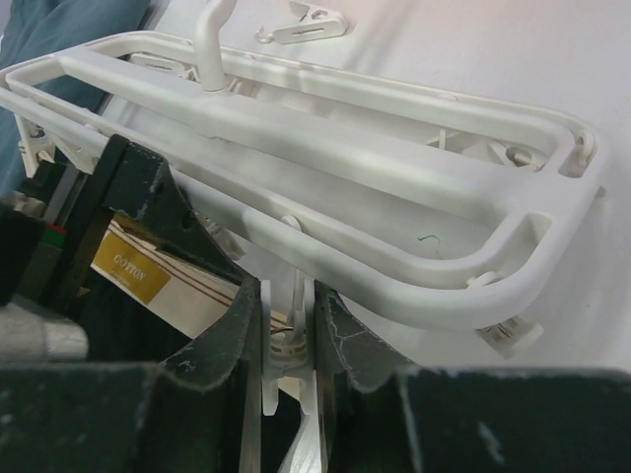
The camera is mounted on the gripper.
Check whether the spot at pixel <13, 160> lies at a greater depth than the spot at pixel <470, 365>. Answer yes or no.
Yes
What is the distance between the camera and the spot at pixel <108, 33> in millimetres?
That's 363 mm.
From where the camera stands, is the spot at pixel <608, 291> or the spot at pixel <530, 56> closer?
The closer one is the spot at pixel <608, 291>.
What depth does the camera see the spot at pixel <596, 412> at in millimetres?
Its depth is about 33 mm.
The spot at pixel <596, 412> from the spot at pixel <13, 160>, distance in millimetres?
~424 mm
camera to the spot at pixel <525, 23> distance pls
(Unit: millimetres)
Estimated at 242 mm.
